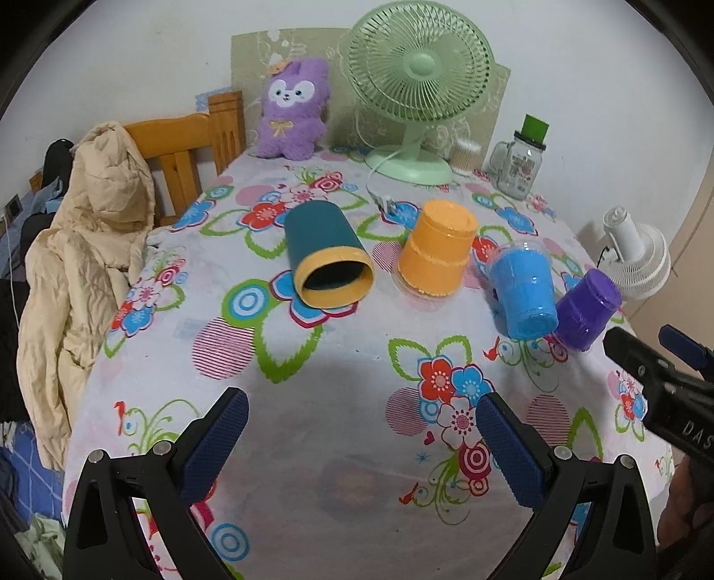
<question>i need the depth for pixel (518,471)
Options: 0.02 m | 0.07 m | 0.01 m | 0.04 m</question>
<answer>0.07 m</answer>
<question>Verify: pixel (466,524) has smaller depth from the camera than pixel (429,370).
Options: Yes | No</question>
<answer>Yes</answer>
<question>Does pixel (189,458) lie farther from the camera than pixel (132,348)?
Options: Yes | No</question>
<answer>No</answer>
